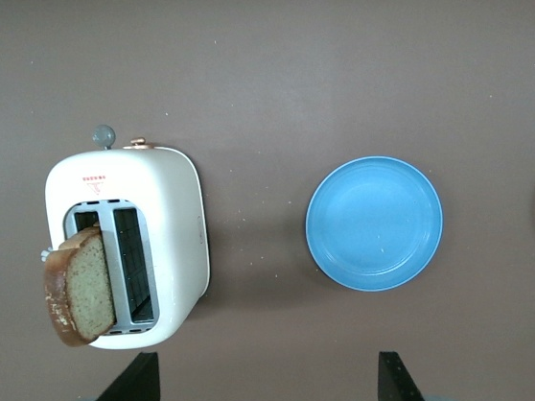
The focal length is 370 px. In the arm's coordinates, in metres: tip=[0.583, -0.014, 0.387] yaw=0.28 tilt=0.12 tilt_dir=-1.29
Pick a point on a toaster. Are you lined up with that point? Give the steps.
Toaster: at (138, 190)
Where the gripper would land: (286, 207)
Offset right in the image ≈ -0.150 m
Offset up in the image ≈ 0.048 m
Image right, in the arm's axes = (cos(yaw), sin(yaw)) = (cos(0.28), sin(0.28)) = (0.961, 0.276)
Image up, in the arm's axes = (-sin(yaw), cos(yaw)) = (-0.276, 0.961)
Move = offset right × image right + offset up × image up = -0.150 × (0.961, 0.276) + 0.048 × (-0.276, 0.961) = (-0.157, 0.005) m
Goal = tip + move = (0.583, -0.014) + (-0.157, 0.005) = (0.426, -0.009) m
Length of the move = √((-0.157)² + 0.005²) = 0.157 m
Lined up (within 0.02 m)? 0.157 ≥ 0.02, so no
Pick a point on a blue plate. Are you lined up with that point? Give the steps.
Blue plate: at (374, 212)
Where the gripper would land: (286, 207)
Offset right in the image ≈ 0.129 m
Offset up in the image ≈ -0.010 m
Image right, in the arm's axes = (cos(yaw), sin(yaw)) = (cos(0.28), sin(0.28)) = (0.961, 0.276)
Image up, in the arm's axes = (-sin(yaw), cos(yaw)) = (-0.276, 0.961)
Move = offset right × image right + offset up × image up = 0.129 × (0.961, 0.276) + (-0.010) × (-0.276, 0.961) = (0.127, 0.026) m
Goal = tip + move = (0.583, -0.014) + (0.127, 0.026) = (0.710, 0.012) m
Length of the move = √(0.127² + 0.026²) = 0.130 m
Lined up (within 0.02 m)? 0.130 ≥ 0.02, so no
